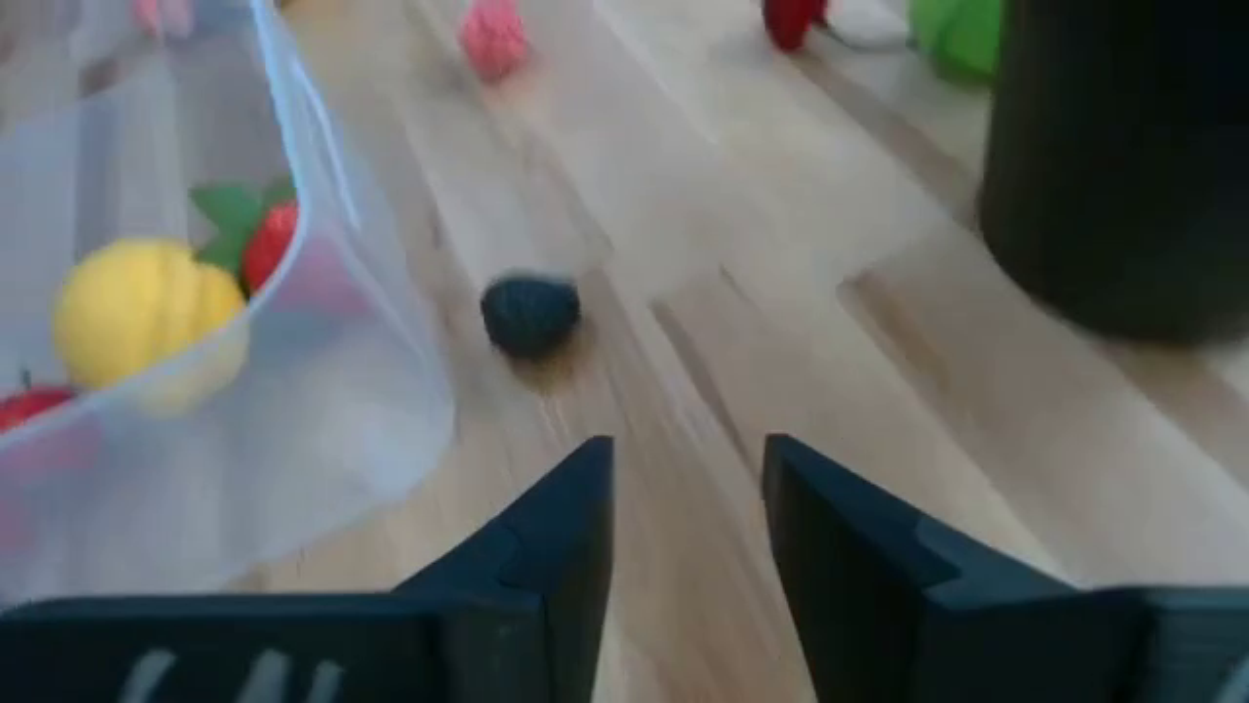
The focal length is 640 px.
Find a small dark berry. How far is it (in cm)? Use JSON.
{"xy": [531, 303], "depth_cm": 17.5}
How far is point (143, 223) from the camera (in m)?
0.241
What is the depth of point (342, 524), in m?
0.168
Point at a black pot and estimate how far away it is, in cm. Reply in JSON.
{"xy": [1117, 163], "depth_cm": 12.8}
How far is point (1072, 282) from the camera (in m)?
0.157
